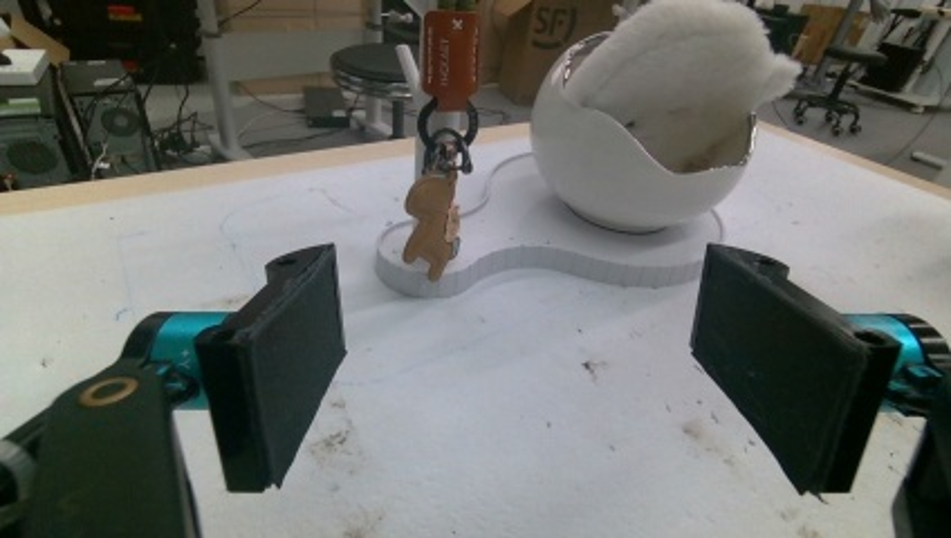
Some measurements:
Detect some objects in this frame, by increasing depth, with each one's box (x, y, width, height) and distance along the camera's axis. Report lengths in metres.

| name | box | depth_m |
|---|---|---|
| brown keychain | [401, 170, 59, 112] | 0.228 |
| white plush toy | [565, 0, 236, 173] | 0.246 |
| white ceramic bowl | [532, 34, 224, 199] | 0.272 |
| black round stool | [330, 43, 83, 96] | 1.017 |
| black computer tower | [0, 67, 90, 126] | 1.075 |
| black computer tower | [61, 61, 100, 116] | 1.261 |
| black office chair | [794, 45, 94, 92] | 3.136 |
| black computer tower | [859, 43, 67, 49] | 3.458 |

